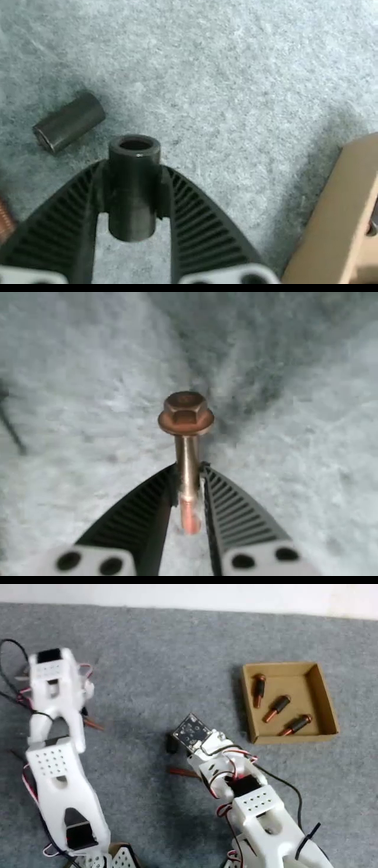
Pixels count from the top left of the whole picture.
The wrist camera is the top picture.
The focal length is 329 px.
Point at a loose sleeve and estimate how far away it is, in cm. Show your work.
Location: (69, 122)
Edge pixels: (39, 142), (99, 101)
Span in pixels = sqrt((99 - 39)^2 + (142 - 101)^2) = 73 px
Actual span ≈ 3.6 cm
Depth = focal length * actual span / span in pixels = 329 * 3.6 / 73 = 16.2 cm
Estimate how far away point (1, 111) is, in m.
0.166
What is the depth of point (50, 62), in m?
0.184
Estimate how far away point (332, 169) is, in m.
0.233
